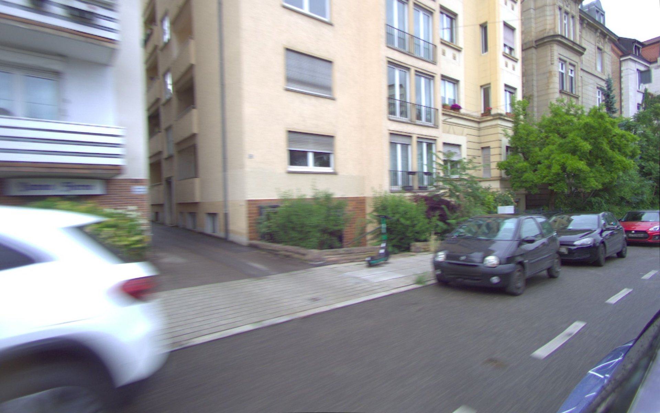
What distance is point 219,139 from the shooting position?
12.7m

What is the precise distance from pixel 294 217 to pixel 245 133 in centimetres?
380

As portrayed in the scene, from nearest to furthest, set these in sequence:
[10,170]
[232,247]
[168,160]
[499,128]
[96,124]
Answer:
[10,170] < [96,124] < [232,247] < [168,160] < [499,128]

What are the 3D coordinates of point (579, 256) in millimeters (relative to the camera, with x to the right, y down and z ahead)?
(6762, 1391, 9105)

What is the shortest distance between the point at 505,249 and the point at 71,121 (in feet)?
32.3

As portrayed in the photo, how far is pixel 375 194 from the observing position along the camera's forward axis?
14030 mm

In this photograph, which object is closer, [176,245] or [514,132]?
[176,245]

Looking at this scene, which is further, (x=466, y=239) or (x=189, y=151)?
(x=189, y=151)

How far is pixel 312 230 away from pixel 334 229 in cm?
72

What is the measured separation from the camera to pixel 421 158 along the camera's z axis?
15.5 m

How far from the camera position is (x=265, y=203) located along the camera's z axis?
37.7ft

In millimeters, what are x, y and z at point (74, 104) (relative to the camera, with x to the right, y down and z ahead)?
(-6014, -2266, 8174)

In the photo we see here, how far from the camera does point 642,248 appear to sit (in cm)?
1274

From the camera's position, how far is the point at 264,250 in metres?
10.2

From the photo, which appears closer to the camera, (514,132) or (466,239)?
(466,239)

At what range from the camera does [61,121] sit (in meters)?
8.09

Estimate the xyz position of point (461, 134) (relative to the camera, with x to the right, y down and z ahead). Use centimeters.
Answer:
(749, -365, 1885)

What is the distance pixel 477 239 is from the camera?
6.68m

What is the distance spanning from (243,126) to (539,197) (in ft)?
74.4

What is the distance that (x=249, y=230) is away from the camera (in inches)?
440

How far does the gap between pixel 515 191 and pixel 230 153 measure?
1424 cm

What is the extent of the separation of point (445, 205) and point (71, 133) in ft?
35.4

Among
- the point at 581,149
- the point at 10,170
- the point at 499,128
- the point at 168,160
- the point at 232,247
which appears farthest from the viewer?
the point at 499,128
